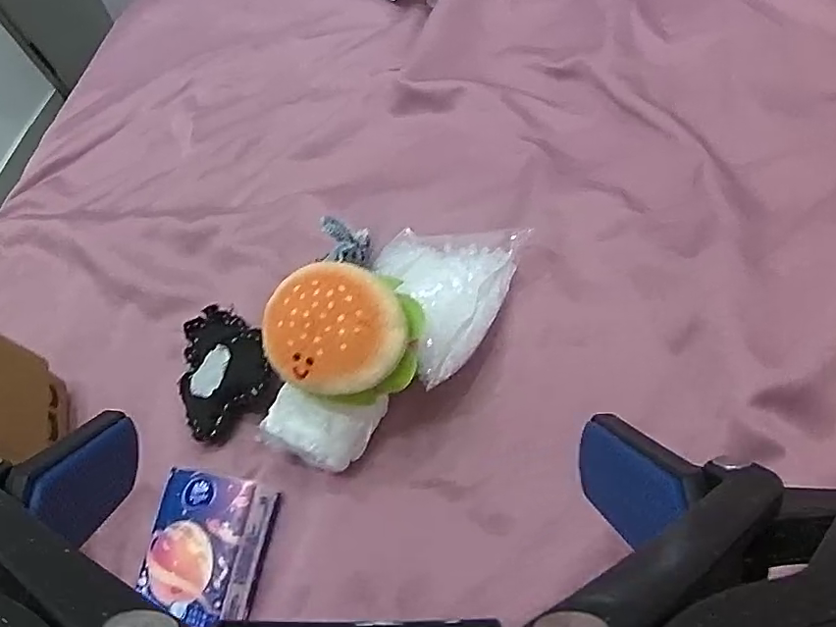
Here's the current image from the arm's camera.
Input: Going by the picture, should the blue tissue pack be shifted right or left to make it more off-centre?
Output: left
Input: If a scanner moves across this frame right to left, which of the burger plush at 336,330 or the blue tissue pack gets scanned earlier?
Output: the burger plush
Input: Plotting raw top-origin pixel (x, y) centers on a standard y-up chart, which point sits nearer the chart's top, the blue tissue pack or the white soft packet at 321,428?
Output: the blue tissue pack
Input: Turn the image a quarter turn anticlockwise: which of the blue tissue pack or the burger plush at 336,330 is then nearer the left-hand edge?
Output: the burger plush
